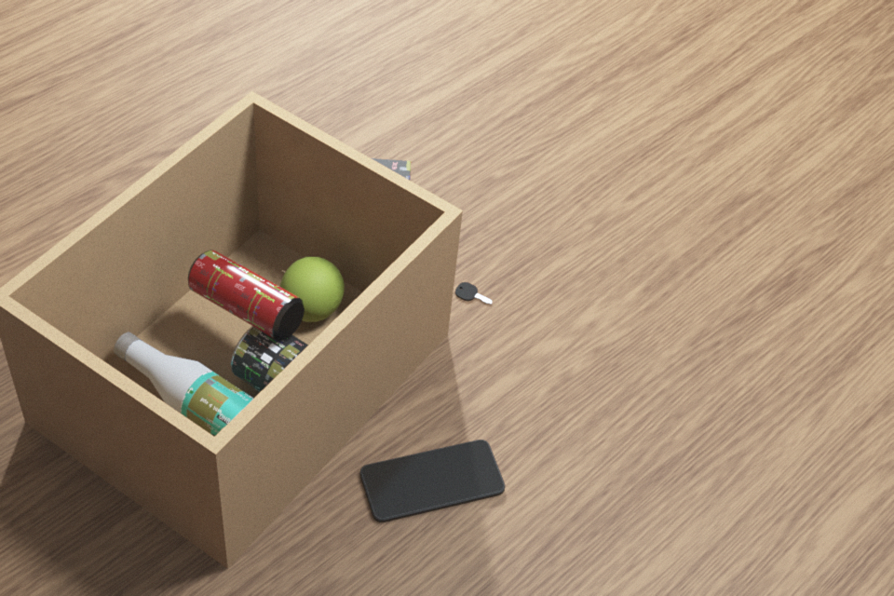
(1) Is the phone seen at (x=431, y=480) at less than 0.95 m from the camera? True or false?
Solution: False
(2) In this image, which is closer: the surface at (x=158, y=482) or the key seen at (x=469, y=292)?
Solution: The surface at (x=158, y=482)
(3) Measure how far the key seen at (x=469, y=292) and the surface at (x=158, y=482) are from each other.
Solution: About 0.48 m
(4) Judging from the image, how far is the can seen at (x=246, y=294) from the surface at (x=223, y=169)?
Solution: About 0.17 m
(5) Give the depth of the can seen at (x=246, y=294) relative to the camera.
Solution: About 1.49 m
